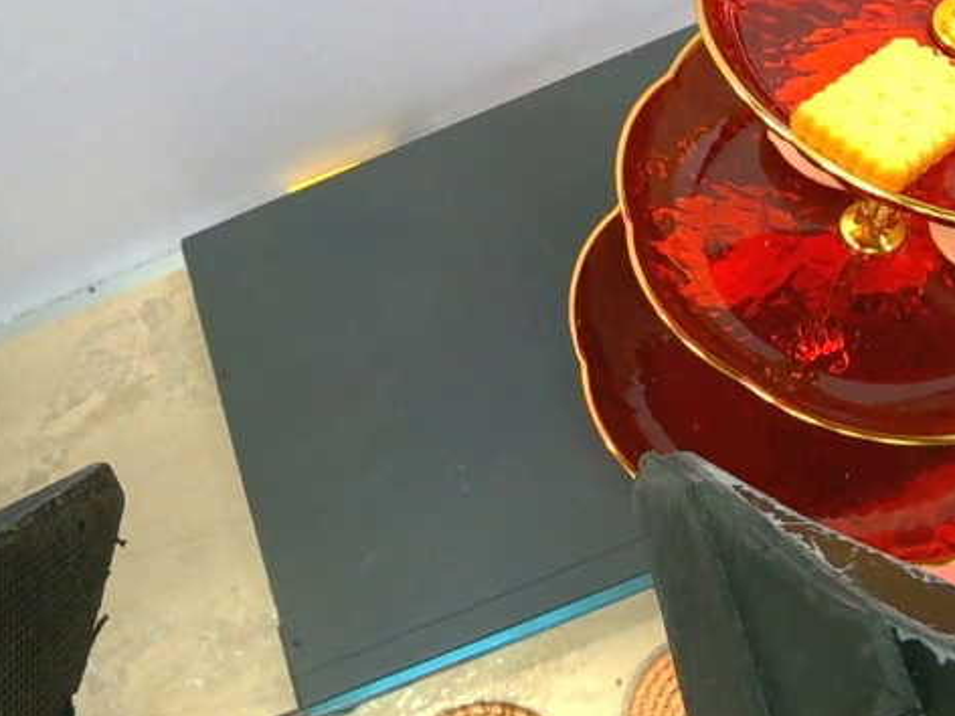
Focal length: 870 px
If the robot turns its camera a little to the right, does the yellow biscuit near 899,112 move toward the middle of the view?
Yes.
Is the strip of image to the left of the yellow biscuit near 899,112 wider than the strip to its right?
Yes.
